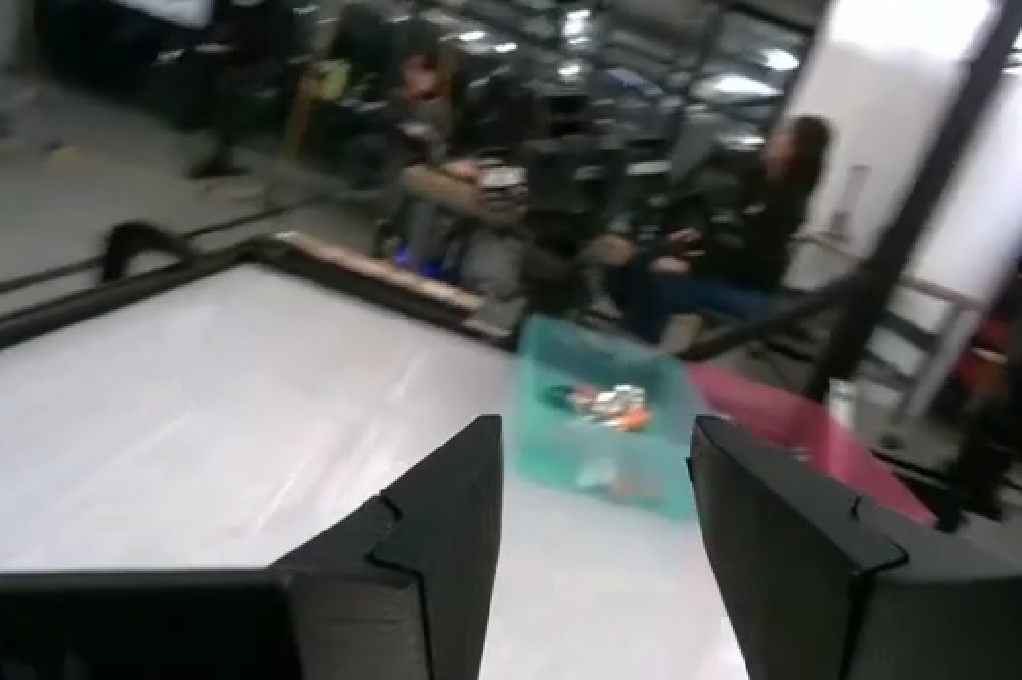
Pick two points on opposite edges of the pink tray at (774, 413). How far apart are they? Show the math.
True span ≈ 26.6 cm
Edge pixels: (695, 366), (910, 490)
Span in pixels = √((910 − 695)² + (490 − 366)²) = 248 px
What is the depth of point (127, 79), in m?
4.681
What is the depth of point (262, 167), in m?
4.529
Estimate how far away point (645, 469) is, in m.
0.520
